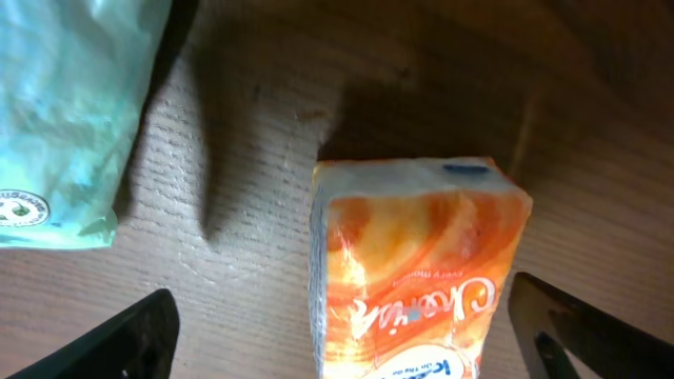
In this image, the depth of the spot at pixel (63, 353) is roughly 0.06 m.
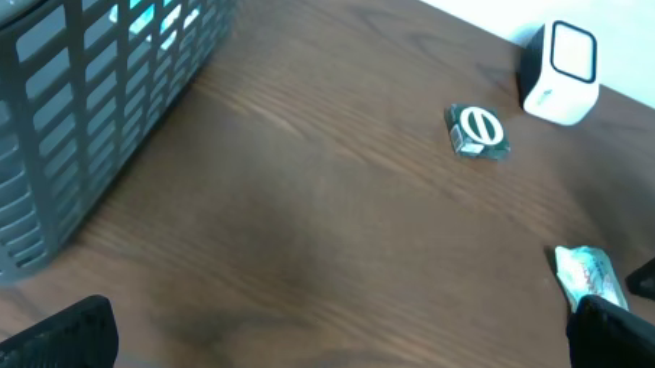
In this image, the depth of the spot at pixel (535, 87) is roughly 0.60 m.
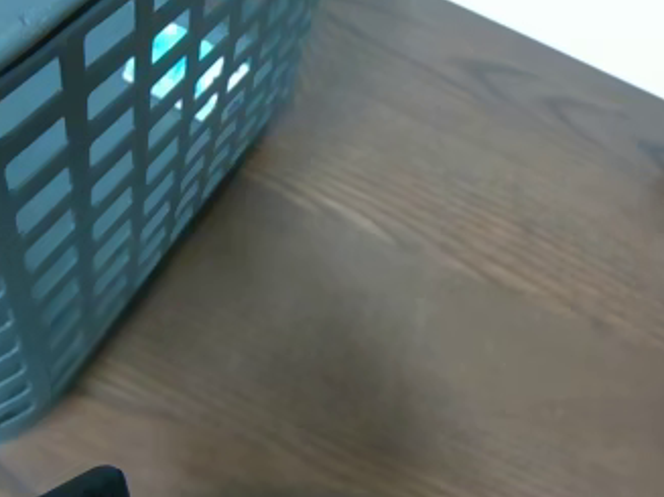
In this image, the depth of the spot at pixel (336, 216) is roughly 0.50 m.
